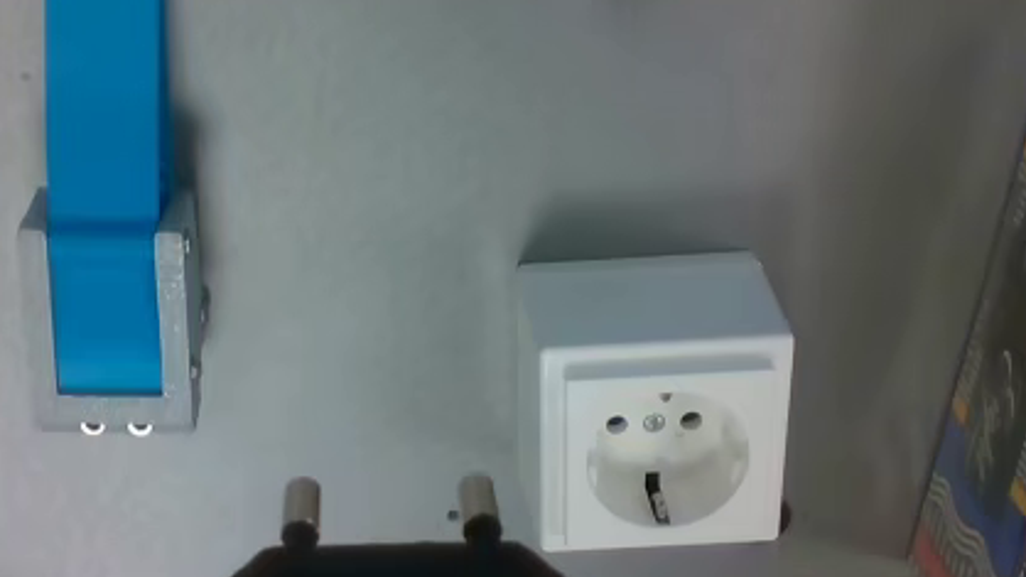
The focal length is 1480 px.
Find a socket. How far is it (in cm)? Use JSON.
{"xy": [654, 359], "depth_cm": 35.9}
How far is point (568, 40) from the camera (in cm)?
36.8
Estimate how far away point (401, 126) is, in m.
0.379
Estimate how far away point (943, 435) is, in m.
0.418
